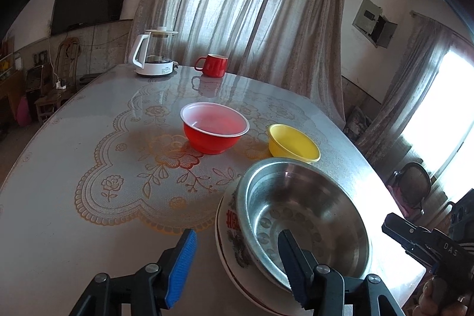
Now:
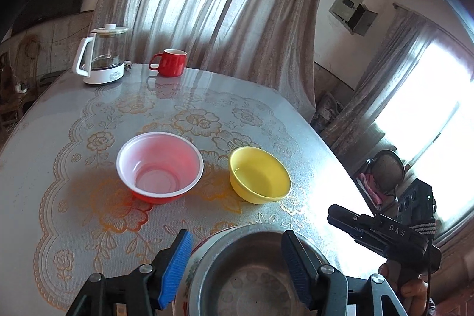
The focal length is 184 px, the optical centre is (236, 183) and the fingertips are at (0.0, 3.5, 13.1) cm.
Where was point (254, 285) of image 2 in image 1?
[290, 220]
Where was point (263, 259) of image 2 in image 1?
[298, 200]
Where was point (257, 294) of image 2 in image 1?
[293, 227]
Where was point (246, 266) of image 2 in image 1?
[283, 202]
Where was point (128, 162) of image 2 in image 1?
[189, 118]
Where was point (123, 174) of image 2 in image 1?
[185, 121]
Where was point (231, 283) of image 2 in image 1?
[269, 213]
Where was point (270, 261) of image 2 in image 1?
[304, 204]
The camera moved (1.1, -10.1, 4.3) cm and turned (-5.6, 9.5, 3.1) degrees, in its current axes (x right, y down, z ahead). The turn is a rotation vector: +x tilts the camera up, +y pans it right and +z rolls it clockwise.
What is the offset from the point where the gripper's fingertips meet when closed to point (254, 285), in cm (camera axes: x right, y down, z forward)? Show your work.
Match in image 1: (290, 220)
Lens distortion: too large to triangulate
Depth ≈ 19.5 cm
Right of the camera ≈ 2.2 cm
Down from the camera ≈ 12.2 cm
Offset = (right, down, depth) − fingertips = (2.2, 12.2, 19.5) − (0.0, 3.5, 13.1) = (2.2, 8.7, 6.4) cm
Between the fingers? no
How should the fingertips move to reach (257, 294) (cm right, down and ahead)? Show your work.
Match in image 1: (293, 227)
Lens distortion: too large to triangulate
Depth ≈ 18.9 cm
Right of the camera ≈ 2.6 cm
Down from the camera ≈ 13.1 cm
Offset = (right, down, depth) − fingertips = (2.6, 13.1, 18.9) − (0.0, 3.5, 13.1) = (2.6, 9.6, 5.8) cm
Between the fingers? no
